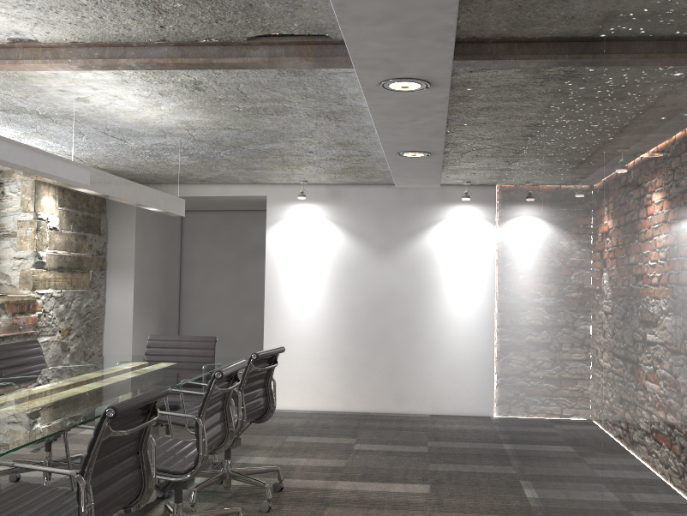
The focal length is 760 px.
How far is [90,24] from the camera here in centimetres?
284

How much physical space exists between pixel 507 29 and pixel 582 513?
187 cm

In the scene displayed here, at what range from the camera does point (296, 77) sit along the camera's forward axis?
11.5 feet

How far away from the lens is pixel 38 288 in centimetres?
620

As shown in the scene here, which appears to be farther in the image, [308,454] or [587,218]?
[308,454]

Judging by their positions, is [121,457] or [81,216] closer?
[121,457]

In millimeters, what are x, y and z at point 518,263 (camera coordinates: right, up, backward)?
(1201, -38, -5178)

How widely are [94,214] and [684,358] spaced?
20.6 ft

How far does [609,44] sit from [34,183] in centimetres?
490

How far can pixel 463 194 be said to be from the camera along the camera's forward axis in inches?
280

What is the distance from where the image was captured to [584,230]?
2961 millimetres

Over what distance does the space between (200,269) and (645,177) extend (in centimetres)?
711

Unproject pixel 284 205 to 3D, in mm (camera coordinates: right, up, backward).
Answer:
(-561, 505, -7289)

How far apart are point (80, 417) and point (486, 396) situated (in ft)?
16.0

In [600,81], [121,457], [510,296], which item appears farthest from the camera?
[510,296]

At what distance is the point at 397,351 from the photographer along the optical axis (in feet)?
23.4

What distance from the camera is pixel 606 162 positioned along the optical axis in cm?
261

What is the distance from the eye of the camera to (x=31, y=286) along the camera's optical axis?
6116 mm

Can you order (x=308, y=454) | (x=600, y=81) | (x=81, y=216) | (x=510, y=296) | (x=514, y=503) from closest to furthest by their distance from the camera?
(x=600, y=81), (x=514, y=503), (x=308, y=454), (x=510, y=296), (x=81, y=216)

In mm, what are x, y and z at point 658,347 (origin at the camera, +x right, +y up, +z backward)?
(830, -236, -1984)

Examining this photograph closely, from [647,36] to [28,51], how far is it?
2369 mm

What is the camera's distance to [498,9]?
8.49ft

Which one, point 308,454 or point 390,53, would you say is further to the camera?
point 308,454
